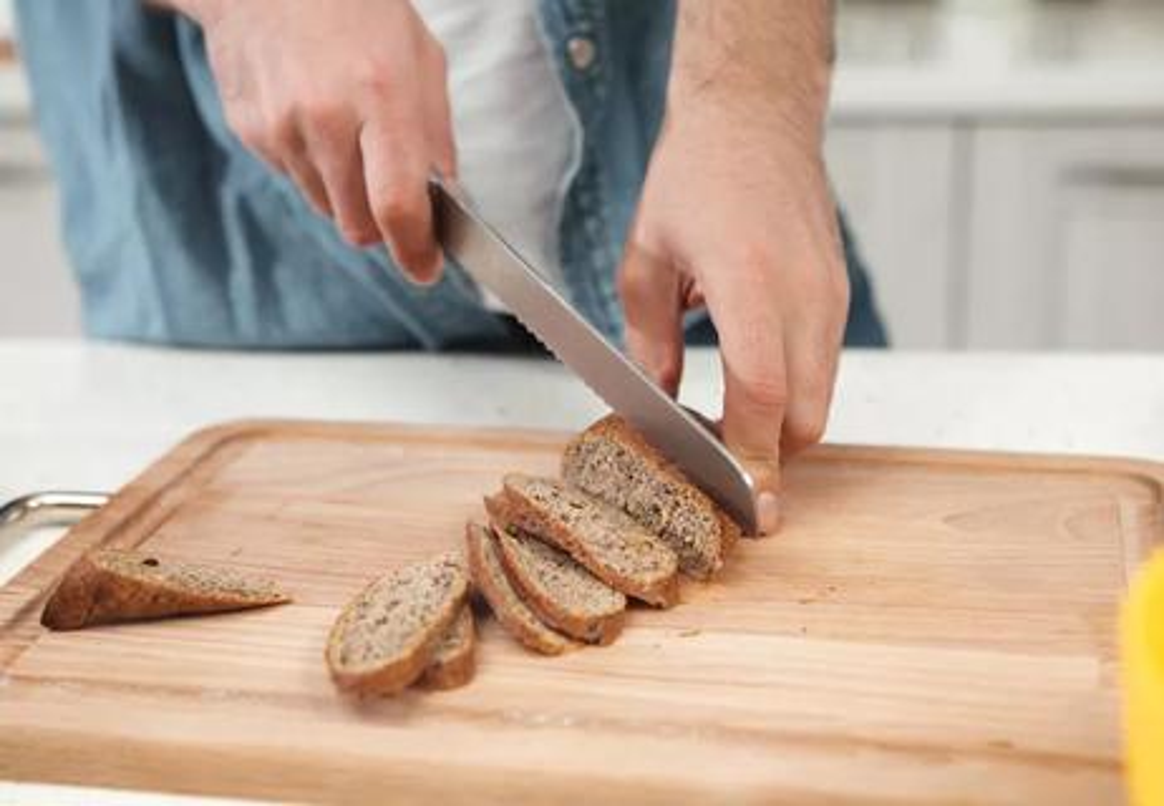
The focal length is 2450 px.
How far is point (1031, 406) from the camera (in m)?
1.146
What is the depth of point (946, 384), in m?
1.179
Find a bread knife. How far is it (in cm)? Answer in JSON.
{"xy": [590, 353], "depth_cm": 98.2}
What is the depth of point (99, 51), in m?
1.267
